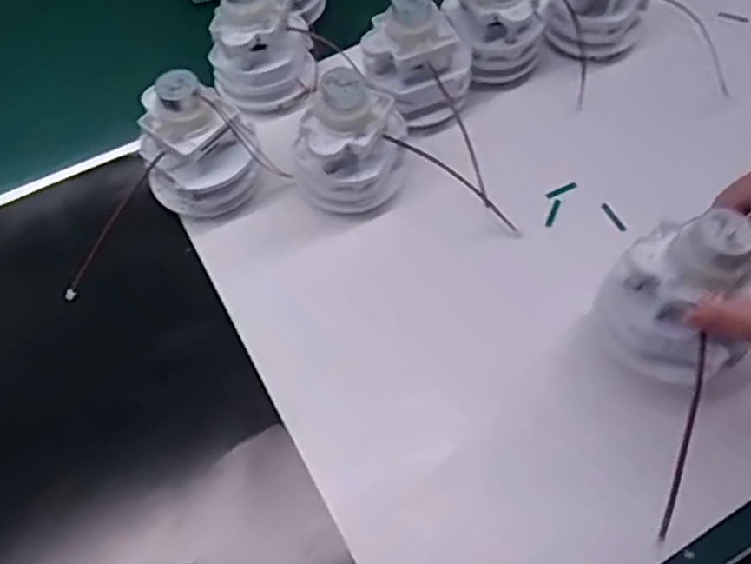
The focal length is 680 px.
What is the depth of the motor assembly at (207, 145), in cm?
40.6
